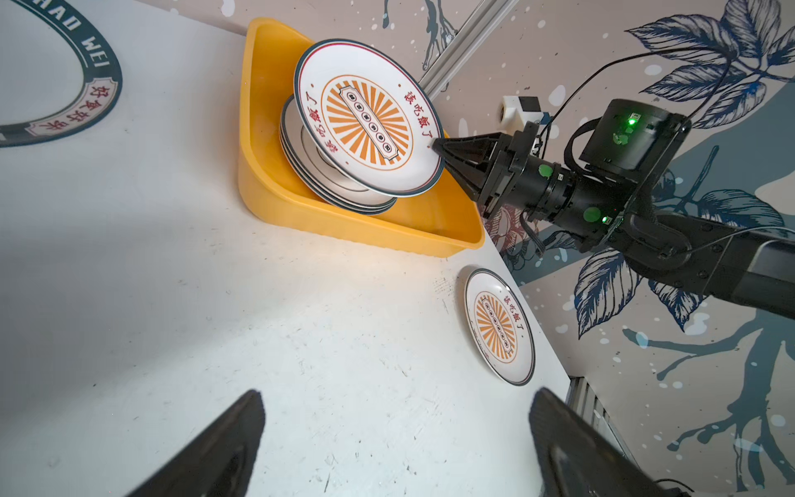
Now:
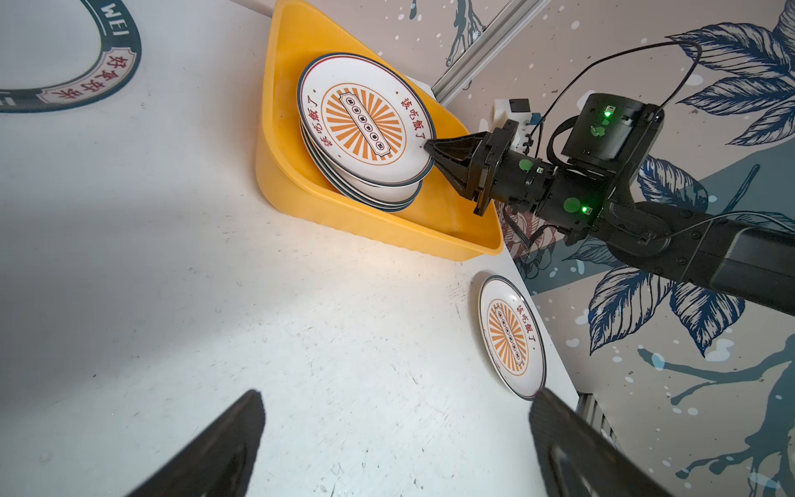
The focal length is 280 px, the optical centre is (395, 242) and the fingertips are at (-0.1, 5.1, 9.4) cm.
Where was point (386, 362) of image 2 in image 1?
[375, 357]
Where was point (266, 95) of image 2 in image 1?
[243, 112]
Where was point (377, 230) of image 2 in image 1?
[361, 233]
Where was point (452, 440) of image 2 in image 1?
[444, 427]
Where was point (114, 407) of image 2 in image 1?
[115, 412]
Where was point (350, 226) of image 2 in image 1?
[333, 231]
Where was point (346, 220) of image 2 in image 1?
[329, 226]
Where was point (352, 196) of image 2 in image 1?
[334, 203]
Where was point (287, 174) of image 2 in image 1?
[268, 187]
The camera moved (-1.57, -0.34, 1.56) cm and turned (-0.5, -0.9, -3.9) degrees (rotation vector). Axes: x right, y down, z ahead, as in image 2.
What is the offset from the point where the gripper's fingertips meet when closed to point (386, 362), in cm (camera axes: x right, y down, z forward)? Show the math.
Match in image 1: (375, 357)
Lens distortion: small
Without the rotation = (375, 357) rotated by (0.5, 0.9, 3.9) degrees = (372, 353)
Parallax in x = 372 − 386 = -14 px
Pixels from centre = 372 − 395 = -23 px
Depth = (focal length × move right − pixels from centre × move ahead) ÷ parallax = (280 × (-1.57) − (-23) × 1.56) ÷ (-14) = (-439.6 − (-35.88)) ÷ (-14) = -403.72 ÷ (-14) = 28.8 cm
Right of the camera ≈ -0.9 cm
Down from the camera ≈ 11.6 cm
Offset = (right, down, depth) − fingertips = (-0.9, 11.6, 28.8) − (-0.1, 5.1, 9.4) = (-0.8, 6.5, 19.4) cm
Would the fingertips close on that exact spot? no
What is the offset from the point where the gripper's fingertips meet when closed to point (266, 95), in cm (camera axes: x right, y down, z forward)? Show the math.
Match in image 1: (243, 112)
Lens distortion: small
Without the rotation = (243, 112) rotated by (0.5, 0.9, 3.9) degrees = (257, 100)
Parallax in x = 257 − 266 = -9 px, too small to triangulate
Depth by eye ≈ 22.5 cm
Right of the camera ≈ -10.4 cm
Down from the camera ≈ -11.1 cm
Offset = (right, down, depth) − fingertips = (-10.4, -11.1, 22.5) − (-0.1, 5.1, 9.4) = (-10.3, -16.2, 13.1) cm
Would the fingertips close on that exact spot? no
